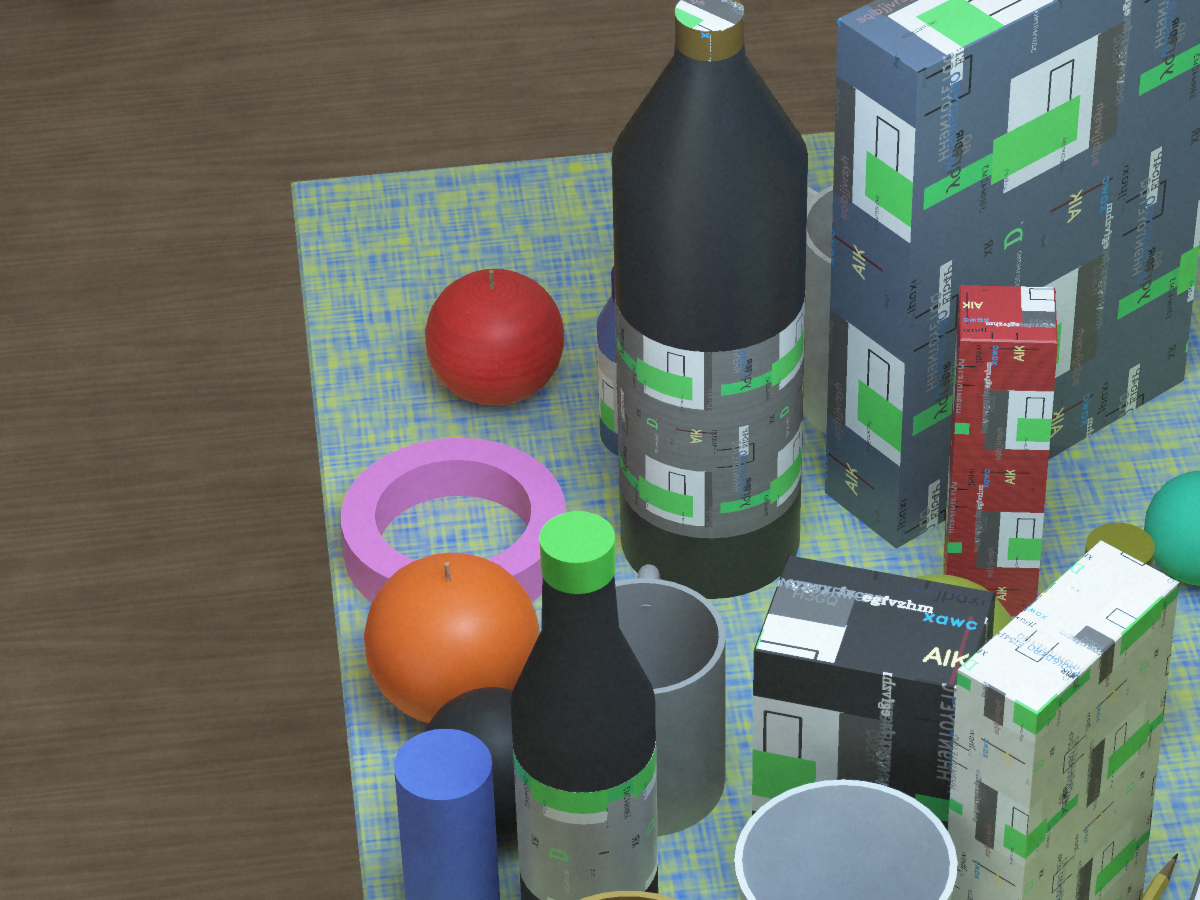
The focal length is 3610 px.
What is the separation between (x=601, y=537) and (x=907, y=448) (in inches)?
12.78

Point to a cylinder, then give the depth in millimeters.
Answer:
(447, 817), 1532 millimeters

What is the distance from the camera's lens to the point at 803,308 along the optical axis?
1.663 meters

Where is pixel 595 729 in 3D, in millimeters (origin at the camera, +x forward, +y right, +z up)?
(1470, -2, -114)

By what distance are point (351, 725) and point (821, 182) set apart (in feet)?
1.551

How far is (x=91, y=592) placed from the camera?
104.62 inches

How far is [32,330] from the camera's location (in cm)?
288.6

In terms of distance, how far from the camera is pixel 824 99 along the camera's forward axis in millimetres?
3097

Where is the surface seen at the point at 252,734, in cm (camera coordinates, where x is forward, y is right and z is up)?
(254.5, -24.5, -20.0)

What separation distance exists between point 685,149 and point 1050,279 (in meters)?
0.234

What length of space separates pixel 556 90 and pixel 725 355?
4.932ft

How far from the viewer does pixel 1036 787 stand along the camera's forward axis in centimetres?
144.0

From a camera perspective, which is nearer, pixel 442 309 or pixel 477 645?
pixel 477 645

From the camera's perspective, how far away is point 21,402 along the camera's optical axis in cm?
282.0

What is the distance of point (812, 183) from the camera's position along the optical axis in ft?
6.507

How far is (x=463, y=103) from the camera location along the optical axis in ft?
10.182

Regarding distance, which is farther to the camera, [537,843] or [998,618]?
[998,618]
